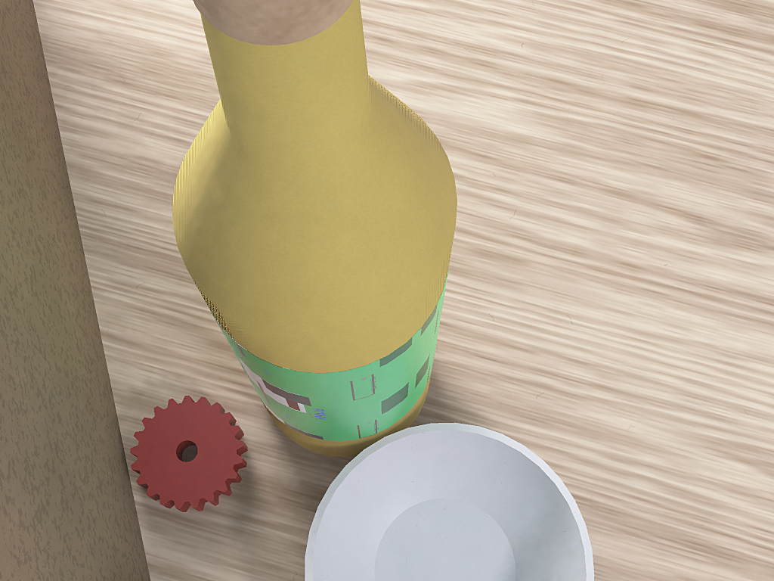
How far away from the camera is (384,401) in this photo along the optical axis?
0.342 meters

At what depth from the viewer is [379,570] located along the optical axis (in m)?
0.408

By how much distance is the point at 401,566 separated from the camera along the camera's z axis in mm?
409

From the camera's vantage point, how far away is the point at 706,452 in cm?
42.8

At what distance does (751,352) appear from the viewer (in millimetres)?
442

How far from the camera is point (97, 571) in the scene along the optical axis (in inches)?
13.23

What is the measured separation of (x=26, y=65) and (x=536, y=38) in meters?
0.243

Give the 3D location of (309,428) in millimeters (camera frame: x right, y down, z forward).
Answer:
(-29, 52, 373)

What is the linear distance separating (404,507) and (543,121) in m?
0.197

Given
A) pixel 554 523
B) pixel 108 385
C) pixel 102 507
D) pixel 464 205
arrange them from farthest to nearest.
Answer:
pixel 464 205, pixel 108 385, pixel 554 523, pixel 102 507

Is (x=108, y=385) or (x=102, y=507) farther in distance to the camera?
(x=108, y=385)

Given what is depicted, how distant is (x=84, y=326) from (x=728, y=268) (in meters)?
0.288

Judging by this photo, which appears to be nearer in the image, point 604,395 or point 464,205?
point 604,395

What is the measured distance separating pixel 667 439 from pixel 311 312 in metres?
0.240

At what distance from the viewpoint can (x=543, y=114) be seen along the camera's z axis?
480 millimetres

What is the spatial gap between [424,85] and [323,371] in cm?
24.1

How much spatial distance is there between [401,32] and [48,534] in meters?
0.305

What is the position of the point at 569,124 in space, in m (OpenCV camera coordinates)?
(0.088, -0.080, 0.479)

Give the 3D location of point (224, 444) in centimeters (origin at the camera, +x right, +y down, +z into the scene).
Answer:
(-6.8, 6.5, 41.6)

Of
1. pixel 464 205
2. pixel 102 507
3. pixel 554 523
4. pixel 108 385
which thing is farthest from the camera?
pixel 464 205

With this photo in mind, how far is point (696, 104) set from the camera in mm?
482

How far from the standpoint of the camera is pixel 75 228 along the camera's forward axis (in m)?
0.455

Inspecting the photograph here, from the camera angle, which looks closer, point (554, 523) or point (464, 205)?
point (554, 523)
